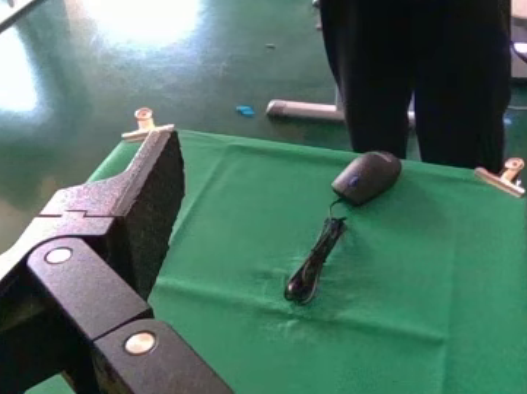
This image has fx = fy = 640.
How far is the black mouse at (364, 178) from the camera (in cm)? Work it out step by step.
Real size ≈ 8.7 cm
Edges: (341, 196), (393, 157)
Size in the image = √((393 − 341)² + (196 − 157)²) = 65 px
Distance = focal length × real size ÷ size in the image = 640 × 8.7 ÷ 65 = 85.7 cm
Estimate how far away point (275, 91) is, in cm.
251.6
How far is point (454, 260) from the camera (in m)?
0.736
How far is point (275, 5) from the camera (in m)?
3.153
